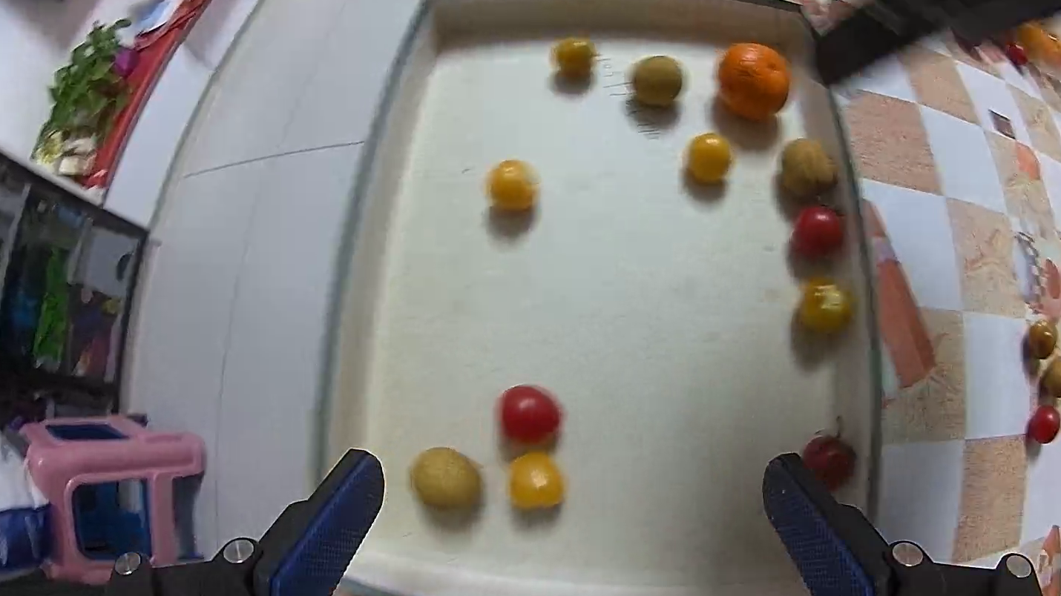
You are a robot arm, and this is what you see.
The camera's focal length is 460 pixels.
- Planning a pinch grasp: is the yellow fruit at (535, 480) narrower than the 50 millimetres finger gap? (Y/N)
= Y.
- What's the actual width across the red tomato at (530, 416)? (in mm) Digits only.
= 22
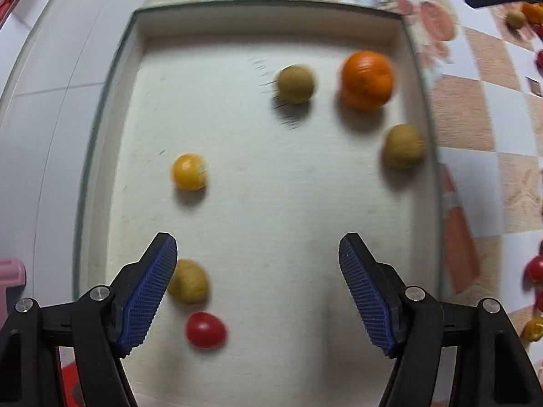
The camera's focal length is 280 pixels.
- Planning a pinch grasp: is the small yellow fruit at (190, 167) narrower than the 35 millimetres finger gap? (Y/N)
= Y.
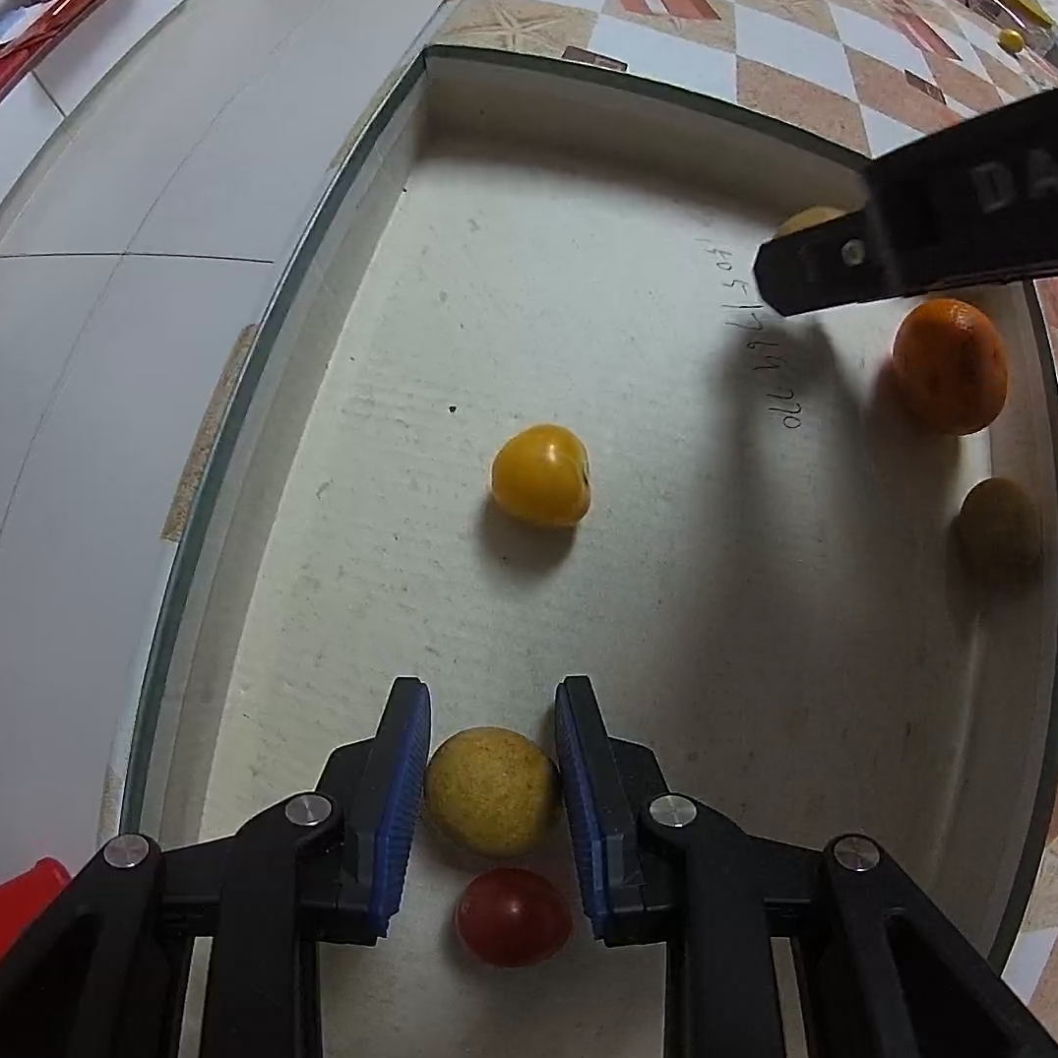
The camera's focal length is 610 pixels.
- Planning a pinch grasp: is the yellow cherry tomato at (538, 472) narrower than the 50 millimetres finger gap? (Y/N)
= Y.
